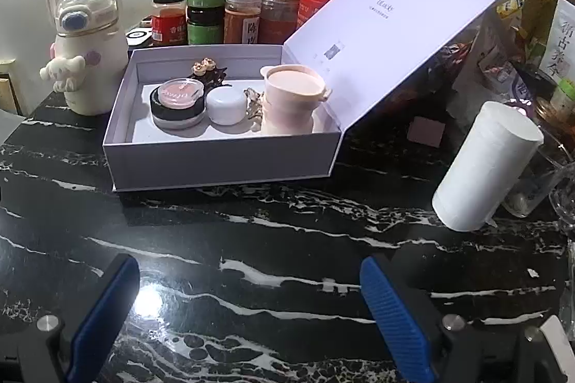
From the camera's viewpoint, on which side of the small white jar at pixel <225, 106> is the white paper roll at pixel <485, 169> not located: left or right?
[a] left
[b] right
a
Which is safer from a crop that removes the top part of the photo, the worktop at pixel <252, 277> or the white paper roll at pixel <485, 169>?
[a] the white paper roll
[b] the worktop
b
If a wiper moved rightward across the whole photo, which would it pass later, the white paper roll at pixel <485, 169> or the worktop at pixel <252, 277>?
[a] the white paper roll
[b] the worktop
a
If the photo were a map with north at the top, would the small white jar at pixel <225, 106> be south of the white paper roll at pixel <485, 169>?
[a] no
[b] yes
a
Which of the small white jar at pixel <225, 106> or the white paper roll at pixel <485, 169> could the wrist camera touch with a longer straight move?
[a] the white paper roll
[b] the small white jar
b
A list sorted from nearest to farthest from the camera puts the white paper roll at pixel <485, 169> before the small white jar at pixel <225, 106>. Is that order correct or wrong?
[a] wrong
[b] correct
b
